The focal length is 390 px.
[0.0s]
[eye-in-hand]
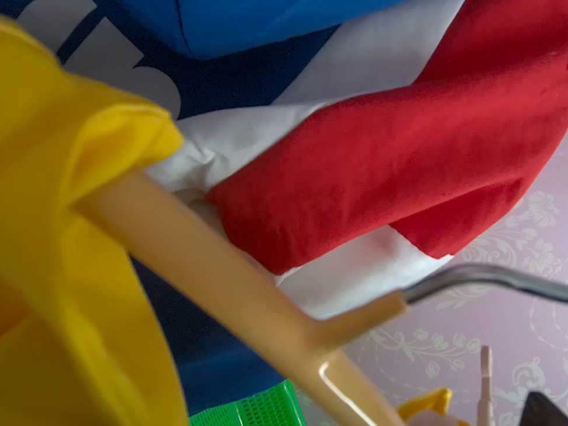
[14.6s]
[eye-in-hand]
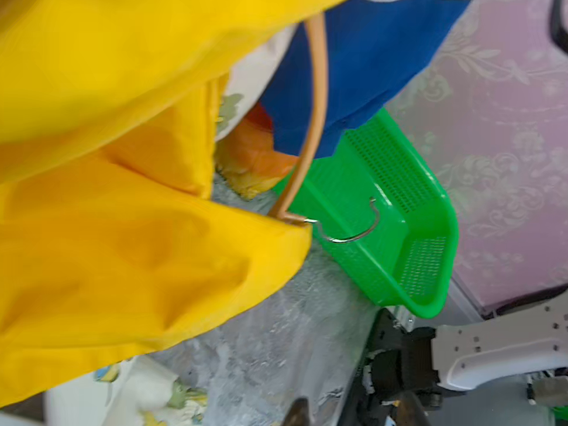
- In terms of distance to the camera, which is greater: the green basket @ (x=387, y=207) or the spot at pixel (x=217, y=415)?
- The green basket @ (x=387, y=207)
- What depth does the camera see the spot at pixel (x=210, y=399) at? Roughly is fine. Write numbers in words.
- Four hundred fifty-four millimetres
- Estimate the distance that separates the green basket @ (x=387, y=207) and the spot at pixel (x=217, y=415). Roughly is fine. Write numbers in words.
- Four hundred fifty millimetres
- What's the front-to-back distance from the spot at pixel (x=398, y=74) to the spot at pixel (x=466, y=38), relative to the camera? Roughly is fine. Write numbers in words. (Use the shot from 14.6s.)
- Two hundred ninety-two millimetres
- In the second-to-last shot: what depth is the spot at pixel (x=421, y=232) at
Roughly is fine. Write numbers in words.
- One hundred seventy-nine millimetres
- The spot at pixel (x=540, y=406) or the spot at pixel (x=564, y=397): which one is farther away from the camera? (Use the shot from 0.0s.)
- The spot at pixel (x=564, y=397)
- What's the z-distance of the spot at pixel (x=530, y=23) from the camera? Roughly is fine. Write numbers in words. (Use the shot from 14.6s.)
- Four hundred ninety millimetres
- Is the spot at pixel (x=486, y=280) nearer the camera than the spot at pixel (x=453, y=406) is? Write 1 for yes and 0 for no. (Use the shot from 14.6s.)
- 0
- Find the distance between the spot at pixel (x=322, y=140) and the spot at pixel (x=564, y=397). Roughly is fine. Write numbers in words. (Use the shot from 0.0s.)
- Six hundred sixteen millimetres
